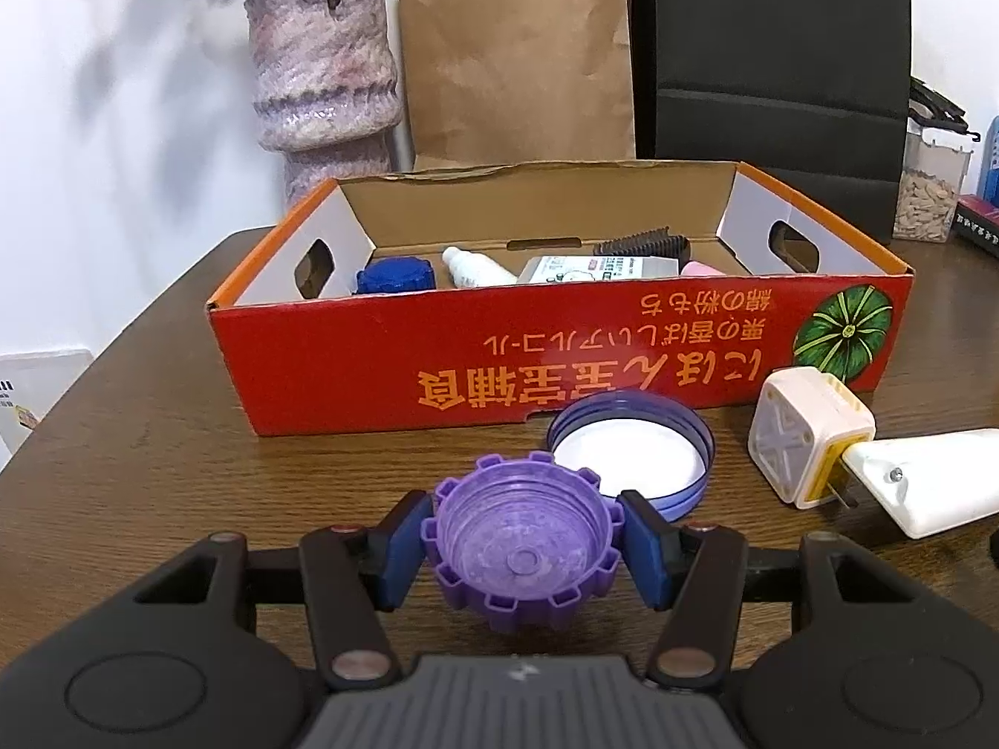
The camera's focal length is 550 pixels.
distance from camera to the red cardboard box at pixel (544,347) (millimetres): 224
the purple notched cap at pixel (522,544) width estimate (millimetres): 47
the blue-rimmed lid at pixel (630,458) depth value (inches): 8.7
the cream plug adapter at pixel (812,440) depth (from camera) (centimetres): 17.7
